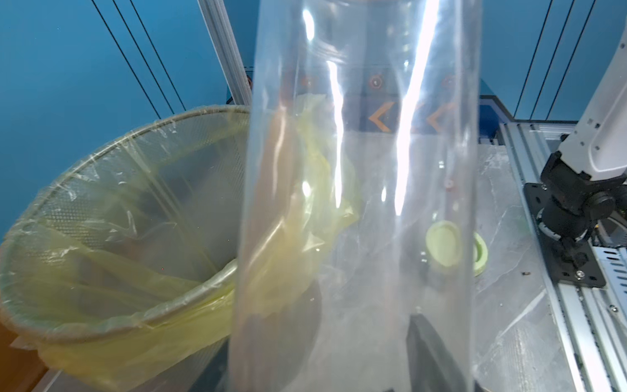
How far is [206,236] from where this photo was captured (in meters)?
0.436

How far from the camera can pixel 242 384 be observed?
3.38 inches

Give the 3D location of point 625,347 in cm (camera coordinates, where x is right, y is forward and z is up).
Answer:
(41.5, 35.5, -18.8)

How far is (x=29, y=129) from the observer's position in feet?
1.442

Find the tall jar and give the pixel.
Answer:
(356,194)

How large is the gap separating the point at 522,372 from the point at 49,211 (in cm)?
56.7

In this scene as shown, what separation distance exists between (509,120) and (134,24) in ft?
2.858

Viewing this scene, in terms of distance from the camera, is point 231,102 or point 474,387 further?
point 231,102

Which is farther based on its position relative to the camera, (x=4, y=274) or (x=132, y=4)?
(x=132, y=4)

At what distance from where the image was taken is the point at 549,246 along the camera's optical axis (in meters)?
0.445

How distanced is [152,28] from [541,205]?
33.31 inches

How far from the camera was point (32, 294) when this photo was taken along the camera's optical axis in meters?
0.240

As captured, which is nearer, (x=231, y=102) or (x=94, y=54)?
(x=94, y=54)

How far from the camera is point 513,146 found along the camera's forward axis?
0.622 m

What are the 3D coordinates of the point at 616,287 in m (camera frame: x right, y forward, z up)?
(0.458, 0.397, -0.130)

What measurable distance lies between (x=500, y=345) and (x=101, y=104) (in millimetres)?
736

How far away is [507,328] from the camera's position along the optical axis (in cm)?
39.3

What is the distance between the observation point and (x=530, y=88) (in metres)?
0.611
